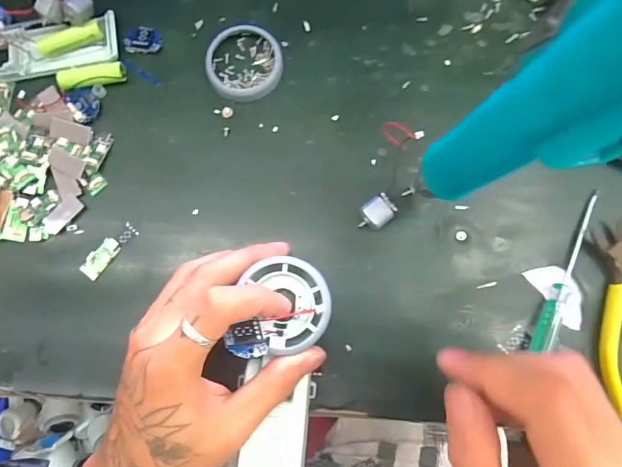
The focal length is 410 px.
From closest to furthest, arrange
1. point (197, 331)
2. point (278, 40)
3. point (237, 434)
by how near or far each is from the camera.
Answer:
point (197, 331) → point (237, 434) → point (278, 40)

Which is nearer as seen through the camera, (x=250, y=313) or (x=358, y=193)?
(x=250, y=313)

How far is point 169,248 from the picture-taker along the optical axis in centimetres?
30.0

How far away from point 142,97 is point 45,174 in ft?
0.31

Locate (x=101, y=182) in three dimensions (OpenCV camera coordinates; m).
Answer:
(-0.160, -0.039, 0.307)

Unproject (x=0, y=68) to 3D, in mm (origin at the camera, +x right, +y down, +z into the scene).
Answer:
(-240, -127, 308)

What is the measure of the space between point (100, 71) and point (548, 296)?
36.3 cm

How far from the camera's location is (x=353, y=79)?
0.32 metres

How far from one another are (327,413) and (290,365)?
2.87 inches

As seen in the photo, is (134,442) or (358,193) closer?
(134,442)

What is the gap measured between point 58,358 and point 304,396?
0.18 meters

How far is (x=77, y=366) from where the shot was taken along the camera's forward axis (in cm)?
28.6

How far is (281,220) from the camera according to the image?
1.003ft

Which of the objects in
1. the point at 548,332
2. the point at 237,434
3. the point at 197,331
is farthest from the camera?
the point at 548,332

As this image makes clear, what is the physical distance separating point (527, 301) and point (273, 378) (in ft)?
0.60

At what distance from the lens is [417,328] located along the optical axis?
0.29 metres

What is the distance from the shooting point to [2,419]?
2.394ft

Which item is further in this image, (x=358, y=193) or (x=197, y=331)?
(x=358, y=193)

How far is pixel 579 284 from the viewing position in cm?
29.6

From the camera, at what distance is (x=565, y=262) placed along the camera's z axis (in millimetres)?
298

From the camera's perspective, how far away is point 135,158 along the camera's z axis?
0.31 metres

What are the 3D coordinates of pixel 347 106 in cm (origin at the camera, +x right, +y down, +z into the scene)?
(2.7, -9.7, 31.9)

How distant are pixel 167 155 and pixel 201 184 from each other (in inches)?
1.39
